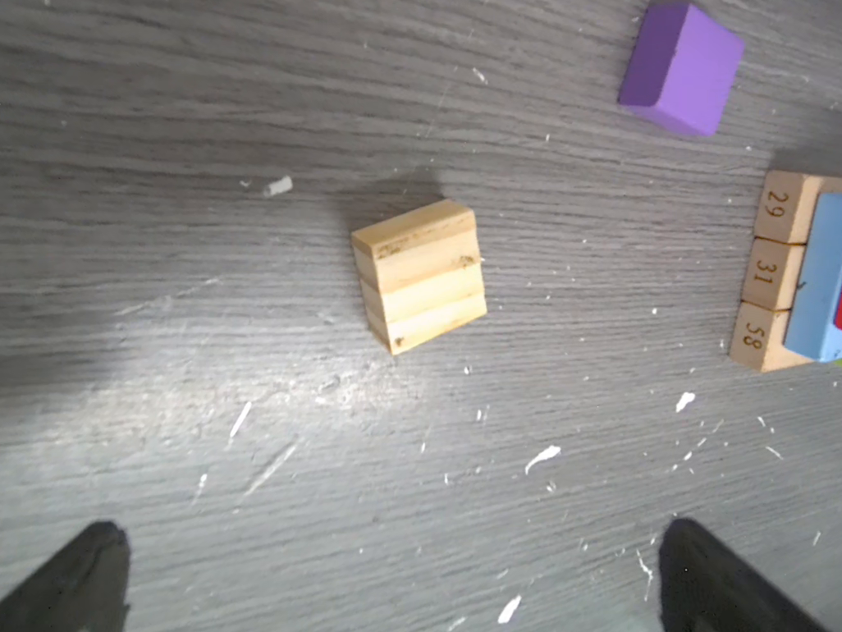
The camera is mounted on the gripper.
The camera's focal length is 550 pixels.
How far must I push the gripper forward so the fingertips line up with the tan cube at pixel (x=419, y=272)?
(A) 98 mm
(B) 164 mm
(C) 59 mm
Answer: C
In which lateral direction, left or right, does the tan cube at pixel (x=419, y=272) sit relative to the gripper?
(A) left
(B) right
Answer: B
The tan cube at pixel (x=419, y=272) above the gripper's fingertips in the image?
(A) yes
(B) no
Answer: A
